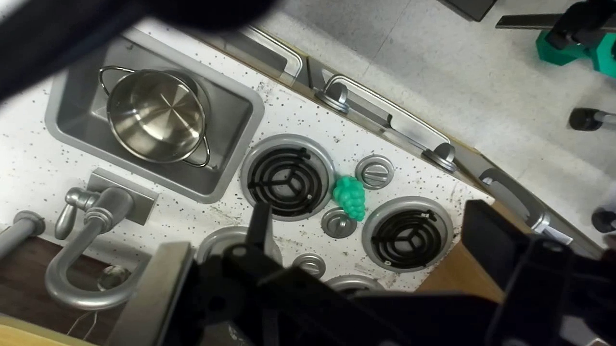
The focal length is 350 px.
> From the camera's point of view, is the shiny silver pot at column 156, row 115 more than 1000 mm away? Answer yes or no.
No.
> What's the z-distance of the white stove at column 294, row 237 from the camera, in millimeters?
552
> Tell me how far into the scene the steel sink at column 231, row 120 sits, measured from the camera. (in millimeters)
486
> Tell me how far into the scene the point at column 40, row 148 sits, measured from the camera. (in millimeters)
499
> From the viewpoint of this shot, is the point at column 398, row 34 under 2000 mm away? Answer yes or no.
Yes.
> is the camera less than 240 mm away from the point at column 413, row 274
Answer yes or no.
No.
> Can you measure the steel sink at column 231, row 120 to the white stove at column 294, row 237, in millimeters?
204
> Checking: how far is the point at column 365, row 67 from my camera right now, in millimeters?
1033
